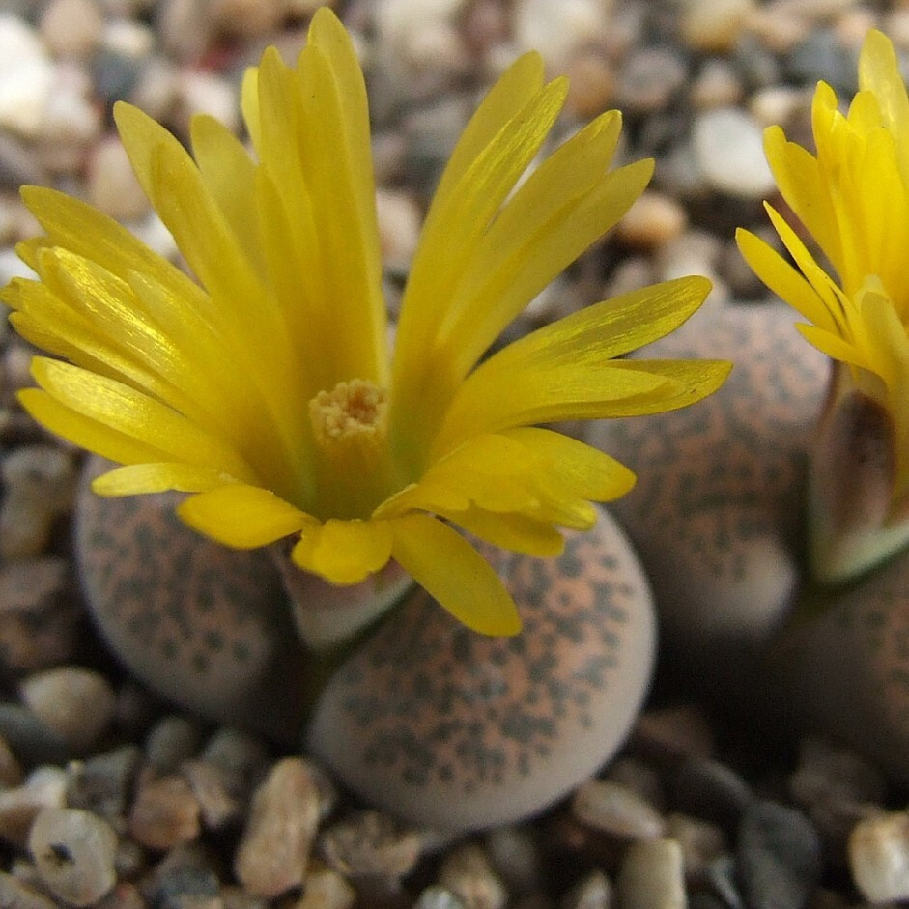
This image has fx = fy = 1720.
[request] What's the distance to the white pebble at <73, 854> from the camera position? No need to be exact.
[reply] 4 inches.
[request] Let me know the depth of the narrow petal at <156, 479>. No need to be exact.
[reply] I'd estimate 3 inches.
